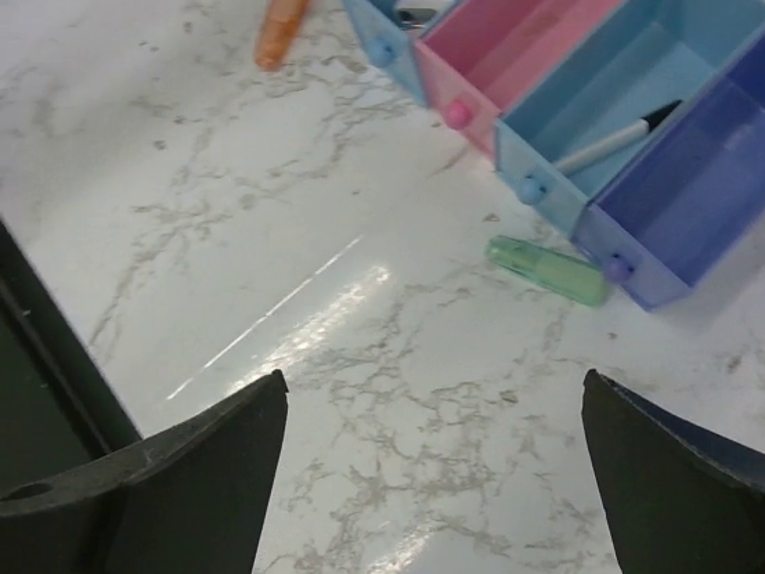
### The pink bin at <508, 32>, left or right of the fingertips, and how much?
Close to 5.5 centimeters right.

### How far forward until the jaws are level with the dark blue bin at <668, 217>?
About 21.2 centimeters along the axis.

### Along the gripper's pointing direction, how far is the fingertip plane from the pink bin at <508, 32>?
Estimated 34.2 centimeters.

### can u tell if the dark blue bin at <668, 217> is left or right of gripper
That's right.

